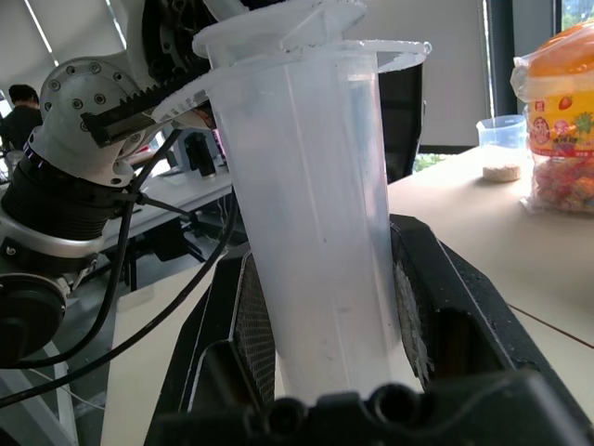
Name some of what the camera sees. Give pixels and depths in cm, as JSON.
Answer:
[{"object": "candy jar", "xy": [561, 122], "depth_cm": 43.5}]

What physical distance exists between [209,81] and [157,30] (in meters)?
0.103

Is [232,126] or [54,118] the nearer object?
[232,126]

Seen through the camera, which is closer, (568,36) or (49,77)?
(49,77)

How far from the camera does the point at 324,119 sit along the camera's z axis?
68 mm

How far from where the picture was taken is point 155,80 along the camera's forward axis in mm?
168

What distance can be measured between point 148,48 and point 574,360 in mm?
337

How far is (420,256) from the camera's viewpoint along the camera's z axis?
0.071m

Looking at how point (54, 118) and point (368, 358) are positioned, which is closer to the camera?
point (368, 358)

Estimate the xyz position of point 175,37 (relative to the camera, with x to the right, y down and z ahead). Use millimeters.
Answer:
(-47, -75, 147)

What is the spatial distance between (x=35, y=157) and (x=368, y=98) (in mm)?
204

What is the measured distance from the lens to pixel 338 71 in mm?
66

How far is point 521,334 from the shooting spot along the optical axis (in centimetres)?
6.2

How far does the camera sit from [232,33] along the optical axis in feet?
0.223

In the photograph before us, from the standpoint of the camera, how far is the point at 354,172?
72mm

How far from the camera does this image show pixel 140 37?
0.151 metres

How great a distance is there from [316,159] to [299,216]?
0.012m

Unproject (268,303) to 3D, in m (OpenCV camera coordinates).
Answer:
(-0.005, 0.019, 0.085)
